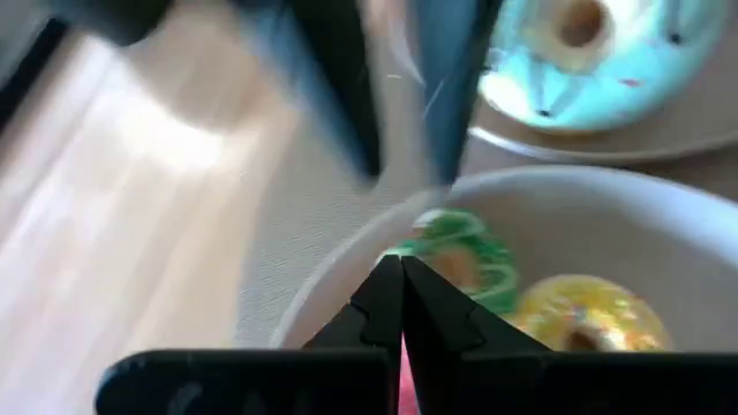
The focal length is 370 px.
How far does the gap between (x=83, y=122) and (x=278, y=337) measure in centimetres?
25.5

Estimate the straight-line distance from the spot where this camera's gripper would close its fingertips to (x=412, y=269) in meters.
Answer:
0.015

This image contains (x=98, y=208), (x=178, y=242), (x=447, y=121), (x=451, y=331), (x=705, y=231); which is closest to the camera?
(x=451, y=331)

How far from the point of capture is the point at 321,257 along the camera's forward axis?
7.33 inches

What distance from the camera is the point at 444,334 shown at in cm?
6.5

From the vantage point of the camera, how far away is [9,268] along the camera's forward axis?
0.868 feet

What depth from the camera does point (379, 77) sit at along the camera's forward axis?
0.692ft

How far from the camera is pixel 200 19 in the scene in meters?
0.292

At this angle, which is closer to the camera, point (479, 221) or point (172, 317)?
point (479, 221)

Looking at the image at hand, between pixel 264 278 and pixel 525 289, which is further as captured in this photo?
pixel 264 278

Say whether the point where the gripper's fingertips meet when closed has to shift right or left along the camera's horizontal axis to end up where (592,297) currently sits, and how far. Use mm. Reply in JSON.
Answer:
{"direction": "right", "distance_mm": 68}

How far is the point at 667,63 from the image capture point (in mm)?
126

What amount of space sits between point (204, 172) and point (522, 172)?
0.187 metres

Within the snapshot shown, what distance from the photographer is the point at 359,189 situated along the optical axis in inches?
7.59

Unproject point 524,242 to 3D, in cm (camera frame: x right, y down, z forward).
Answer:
(6.2, 1.3, 15.2)

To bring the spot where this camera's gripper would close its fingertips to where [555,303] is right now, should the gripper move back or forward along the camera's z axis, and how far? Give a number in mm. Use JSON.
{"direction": "forward", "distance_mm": 23}

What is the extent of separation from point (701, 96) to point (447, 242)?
0.396 feet

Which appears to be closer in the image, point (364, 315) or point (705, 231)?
point (364, 315)

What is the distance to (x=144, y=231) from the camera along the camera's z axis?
0.235 m

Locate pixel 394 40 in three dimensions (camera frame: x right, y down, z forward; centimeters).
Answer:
(1.3, -9.9, 21.6)

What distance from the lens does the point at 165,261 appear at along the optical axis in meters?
0.221

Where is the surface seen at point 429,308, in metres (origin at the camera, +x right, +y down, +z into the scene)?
(0.011, 0.019, 0.074)

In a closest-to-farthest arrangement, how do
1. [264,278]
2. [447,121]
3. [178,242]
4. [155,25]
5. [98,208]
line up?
[447,121] < [264,278] < [178,242] < [98,208] < [155,25]

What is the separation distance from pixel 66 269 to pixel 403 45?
261 mm

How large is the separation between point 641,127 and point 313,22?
138mm

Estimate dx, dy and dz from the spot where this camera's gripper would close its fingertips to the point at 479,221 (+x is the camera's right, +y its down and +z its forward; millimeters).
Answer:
(32, -15, 37)
